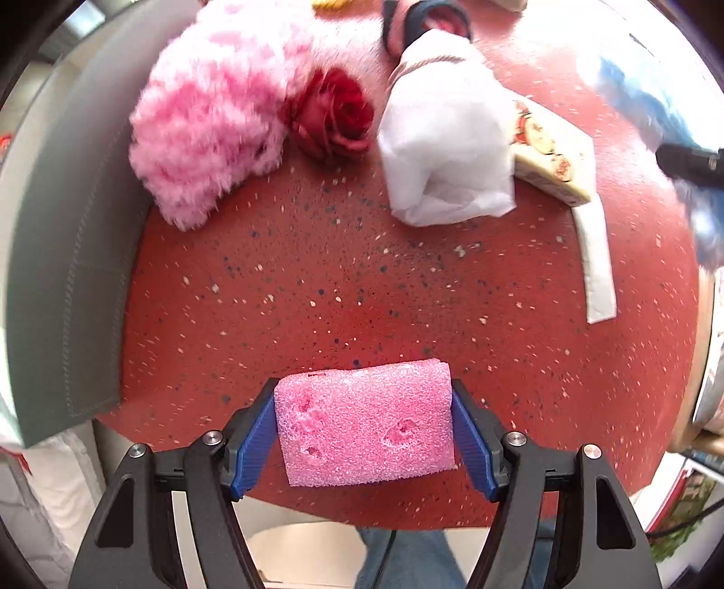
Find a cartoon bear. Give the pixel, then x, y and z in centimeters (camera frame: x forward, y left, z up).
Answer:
[550, 149], at (12.0, -11.2, 9.7)

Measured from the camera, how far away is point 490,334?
4.98 inches

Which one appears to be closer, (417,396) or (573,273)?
(417,396)

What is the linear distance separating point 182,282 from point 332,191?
0.300 ft

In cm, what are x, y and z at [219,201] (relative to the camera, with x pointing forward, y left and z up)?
(12.4, 7.6, 5.6)

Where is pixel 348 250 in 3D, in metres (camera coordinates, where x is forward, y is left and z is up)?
(0.125, 0.007, 0.027)

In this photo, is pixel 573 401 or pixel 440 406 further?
pixel 573 401

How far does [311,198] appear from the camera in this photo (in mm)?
124

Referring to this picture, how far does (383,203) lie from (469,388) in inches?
3.86

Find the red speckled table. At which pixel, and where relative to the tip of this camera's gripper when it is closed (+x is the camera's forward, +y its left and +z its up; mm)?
(362, 290), offset (-5, 1, 43)

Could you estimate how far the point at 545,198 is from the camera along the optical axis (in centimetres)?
12.5

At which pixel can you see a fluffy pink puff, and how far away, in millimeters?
[213,127], 88 millimeters

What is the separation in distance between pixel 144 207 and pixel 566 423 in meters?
0.285

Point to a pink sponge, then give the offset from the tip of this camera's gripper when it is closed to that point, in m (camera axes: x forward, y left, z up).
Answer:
[364,422], offset (-0.030, 0.000, -0.008)

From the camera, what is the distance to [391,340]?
127 millimetres

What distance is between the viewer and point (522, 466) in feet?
0.198

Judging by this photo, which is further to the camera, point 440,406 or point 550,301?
point 550,301

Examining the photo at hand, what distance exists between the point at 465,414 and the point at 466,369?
0.040m

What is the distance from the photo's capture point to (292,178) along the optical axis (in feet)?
0.406

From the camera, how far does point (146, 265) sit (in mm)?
125

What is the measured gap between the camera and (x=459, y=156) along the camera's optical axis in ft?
0.287
